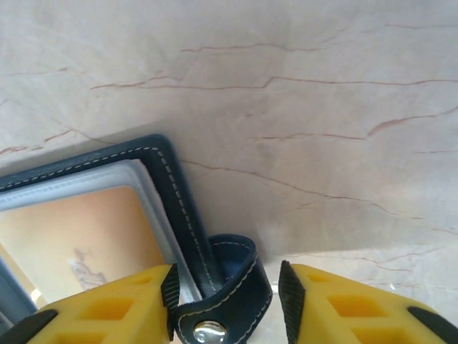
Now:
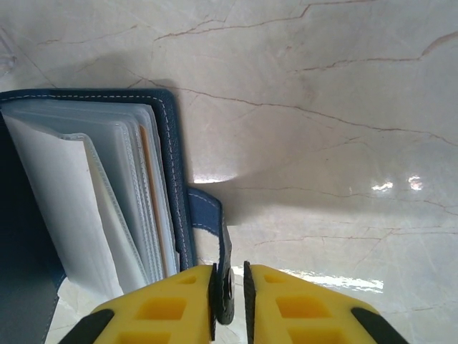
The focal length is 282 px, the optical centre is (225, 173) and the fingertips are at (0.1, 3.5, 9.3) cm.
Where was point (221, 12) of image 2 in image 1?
[177, 70]
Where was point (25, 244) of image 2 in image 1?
out of view
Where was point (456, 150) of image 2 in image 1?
[391, 216]
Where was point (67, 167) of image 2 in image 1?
out of view
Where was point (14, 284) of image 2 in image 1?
out of view
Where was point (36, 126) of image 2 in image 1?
out of view
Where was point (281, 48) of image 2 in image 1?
[241, 115]
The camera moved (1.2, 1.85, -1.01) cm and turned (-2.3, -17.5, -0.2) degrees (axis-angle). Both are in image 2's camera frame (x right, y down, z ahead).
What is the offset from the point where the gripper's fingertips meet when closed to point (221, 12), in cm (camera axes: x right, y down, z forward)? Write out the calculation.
In image 1: (177, 70)
Lens distortion: small
With the camera's turn undone = (177, 70) rotated by (2.3, 17.5, 0.2) degrees = (264, 57)
Shift in y = 57 − 12 = 45 px
Pixels from centre = 57 − 173 = -116 px
Depth = (focal length × move down − pixels from centre × move ahead) / shift = (282 × 1.85 − (-116) × (-1.01)) / 45 = (521.7 − 117.16) / 45 = 404.54 / 45 = 9.0 cm
Right of the camera = (x − centre x) × depth / focal length = (221 − 225) × 9.0 / 282 = -0.1 cm
Down from the camera = (y − centre y) × depth / focal length = (12 − 173) × 9.0 / 282 = -5.1 cm
From the fingertips = (right, down, depth) − fingertips = (-0.1, -5.1, 9.0) − (0.1, 3.5, 9.3) = (-0.2, -8.6, -0.3) cm
Between the fingers? no
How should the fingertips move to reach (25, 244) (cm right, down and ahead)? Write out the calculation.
In image 1: out of view, so can't triangulate
Depth by eye ≈ 12.0 cm
Right of the camera = (x − centre x) × depth / focal length = (25 − 225) × 12.0 / 282 = -8.5 cm
Down from the camera = (y − centre y) × depth / focal length = (244 − 173) × 12.0 / 282 = 3.0 cm
From the fingertips = (right, down, depth) − fingertips = (-8.5, 3.0, 12.0) − (0.1, 3.5, 9.3) = (-8.6, -0.5, 2.7) cm
Between the fingers? no
